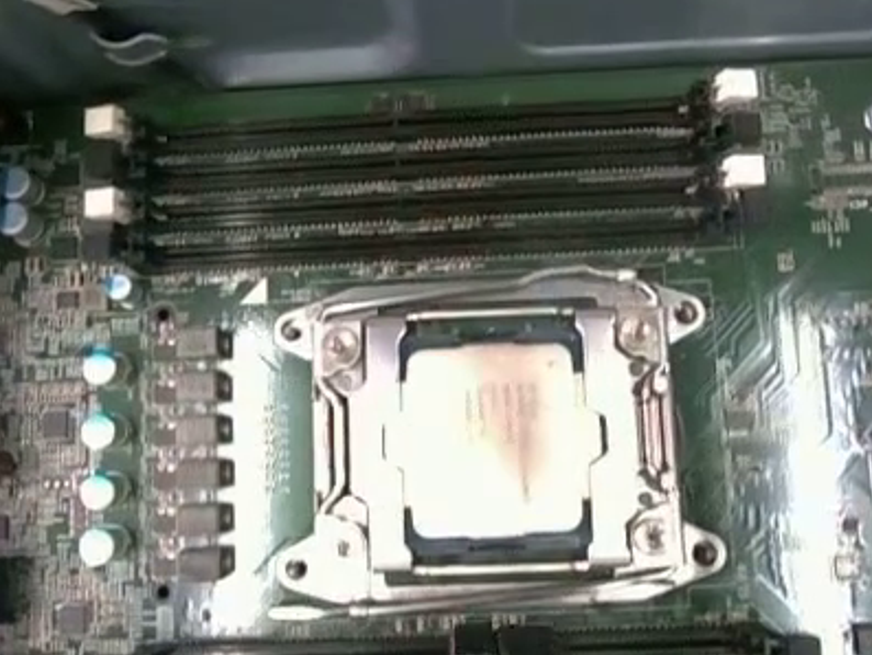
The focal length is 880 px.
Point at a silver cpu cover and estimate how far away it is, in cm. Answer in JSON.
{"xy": [499, 431], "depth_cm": 19.8}
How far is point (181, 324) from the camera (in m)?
0.213
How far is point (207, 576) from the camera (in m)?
0.199
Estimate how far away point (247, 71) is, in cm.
21.9
